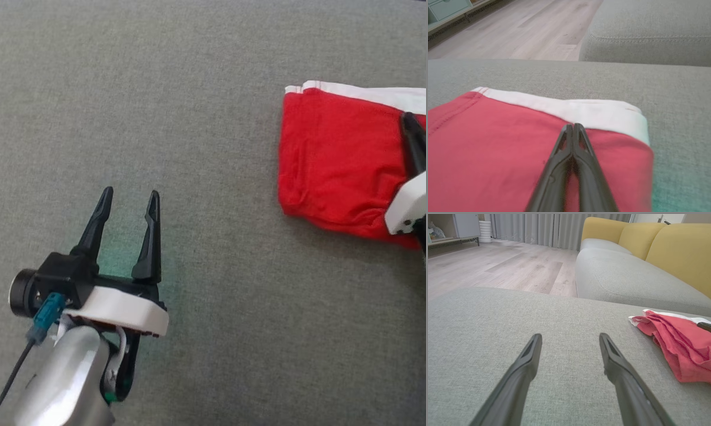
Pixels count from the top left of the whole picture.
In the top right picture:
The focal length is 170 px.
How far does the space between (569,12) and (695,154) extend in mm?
1745

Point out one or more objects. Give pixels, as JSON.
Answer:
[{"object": "garment", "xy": [472, 156]}]

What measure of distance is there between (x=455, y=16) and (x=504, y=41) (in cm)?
83.1

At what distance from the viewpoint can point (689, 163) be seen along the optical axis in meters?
0.10

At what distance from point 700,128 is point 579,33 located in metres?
1.22

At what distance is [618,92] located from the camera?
16.2 centimetres

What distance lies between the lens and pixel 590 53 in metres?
0.38

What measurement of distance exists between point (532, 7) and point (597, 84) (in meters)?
2.21

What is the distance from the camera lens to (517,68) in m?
0.25

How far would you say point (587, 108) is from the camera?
119 millimetres

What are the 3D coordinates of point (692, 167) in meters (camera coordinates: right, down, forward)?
(0.073, 0.036, 0.094)

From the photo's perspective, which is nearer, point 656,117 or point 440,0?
point 656,117

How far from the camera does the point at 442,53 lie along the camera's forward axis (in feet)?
4.79

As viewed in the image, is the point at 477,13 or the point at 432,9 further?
the point at 477,13

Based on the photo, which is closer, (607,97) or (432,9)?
(607,97)

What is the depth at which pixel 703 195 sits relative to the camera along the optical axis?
0.270 ft

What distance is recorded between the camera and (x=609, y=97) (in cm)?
15.6

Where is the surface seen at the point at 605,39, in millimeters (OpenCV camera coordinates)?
(76, -140, 358)
